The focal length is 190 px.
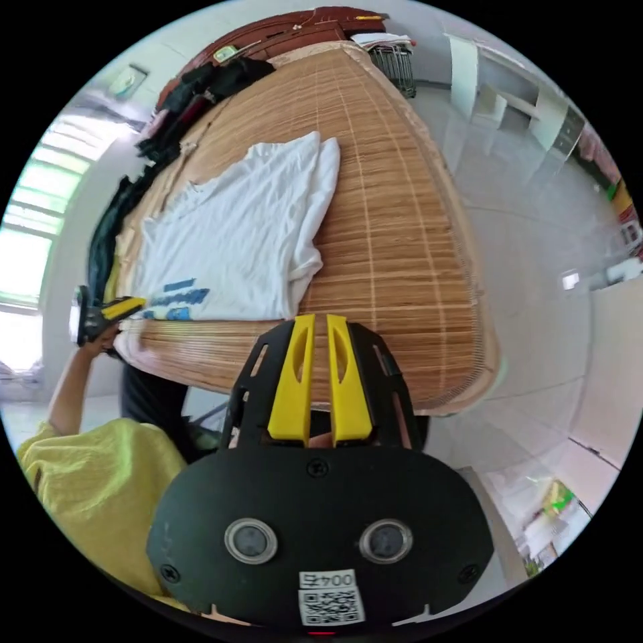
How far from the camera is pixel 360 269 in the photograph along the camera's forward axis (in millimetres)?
283

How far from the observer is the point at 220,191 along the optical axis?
1.436 ft

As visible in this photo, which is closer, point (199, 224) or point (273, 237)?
point (273, 237)

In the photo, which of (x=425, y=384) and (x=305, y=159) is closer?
(x=425, y=384)

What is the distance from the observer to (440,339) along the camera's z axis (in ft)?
0.729

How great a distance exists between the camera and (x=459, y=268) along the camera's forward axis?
0.768 ft

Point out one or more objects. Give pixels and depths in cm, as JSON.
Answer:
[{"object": "tan slatted bamboo mat", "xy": [394, 254], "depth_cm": 27.2}]

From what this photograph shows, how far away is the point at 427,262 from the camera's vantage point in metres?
0.253

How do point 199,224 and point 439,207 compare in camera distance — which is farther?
point 199,224

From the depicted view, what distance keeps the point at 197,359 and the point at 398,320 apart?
38.9 cm

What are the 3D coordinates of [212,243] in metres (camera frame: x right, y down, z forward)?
(-0.289, -0.218, 0.413)

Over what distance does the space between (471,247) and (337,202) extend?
257mm

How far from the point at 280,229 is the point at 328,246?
11.1cm

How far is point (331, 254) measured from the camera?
306 millimetres

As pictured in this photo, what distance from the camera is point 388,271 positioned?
26.9cm

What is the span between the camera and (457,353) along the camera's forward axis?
0.212 m

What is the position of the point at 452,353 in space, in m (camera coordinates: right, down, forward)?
(0.174, 0.036, 0.214)

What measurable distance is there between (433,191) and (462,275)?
6.91 inches
